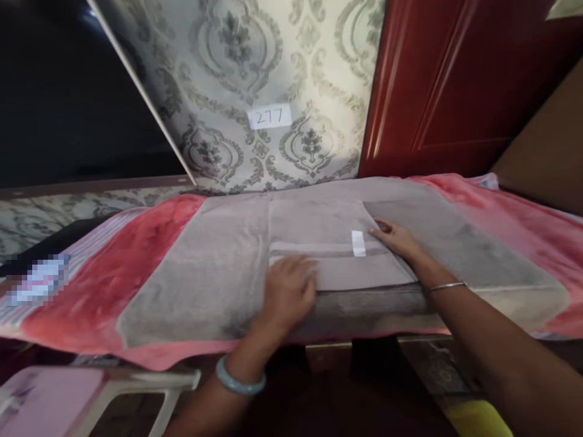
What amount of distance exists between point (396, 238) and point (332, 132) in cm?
48.5

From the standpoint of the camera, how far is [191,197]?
697mm

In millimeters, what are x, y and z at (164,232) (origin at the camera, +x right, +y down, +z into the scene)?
(-389, 55, 579)

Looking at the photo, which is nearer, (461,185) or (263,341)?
(263,341)

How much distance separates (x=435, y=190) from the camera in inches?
25.41

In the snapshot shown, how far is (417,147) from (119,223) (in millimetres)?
1100

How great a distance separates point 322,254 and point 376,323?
19.2cm

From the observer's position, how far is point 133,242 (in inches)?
21.63

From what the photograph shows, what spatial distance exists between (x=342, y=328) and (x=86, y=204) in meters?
1.11

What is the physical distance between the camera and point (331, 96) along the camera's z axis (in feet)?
1.85

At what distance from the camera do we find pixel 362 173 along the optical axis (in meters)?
0.75

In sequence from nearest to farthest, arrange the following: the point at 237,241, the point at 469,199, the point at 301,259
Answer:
the point at 301,259
the point at 237,241
the point at 469,199

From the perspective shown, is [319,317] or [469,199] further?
[469,199]

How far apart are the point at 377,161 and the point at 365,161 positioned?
44 mm

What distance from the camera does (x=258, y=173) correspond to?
0.73m

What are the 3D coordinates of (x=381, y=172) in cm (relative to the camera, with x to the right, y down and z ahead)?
(34.0, -22.8, 75.9)

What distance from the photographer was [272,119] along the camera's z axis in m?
0.60

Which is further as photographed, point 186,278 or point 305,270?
point 186,278

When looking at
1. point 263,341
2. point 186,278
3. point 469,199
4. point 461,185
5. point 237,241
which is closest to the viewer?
point 263,341

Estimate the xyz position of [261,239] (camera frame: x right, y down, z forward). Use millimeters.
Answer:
(-81, 74, 510)

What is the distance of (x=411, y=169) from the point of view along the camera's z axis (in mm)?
750

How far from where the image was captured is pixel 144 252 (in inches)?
20.00

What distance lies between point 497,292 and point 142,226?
34.45 inches
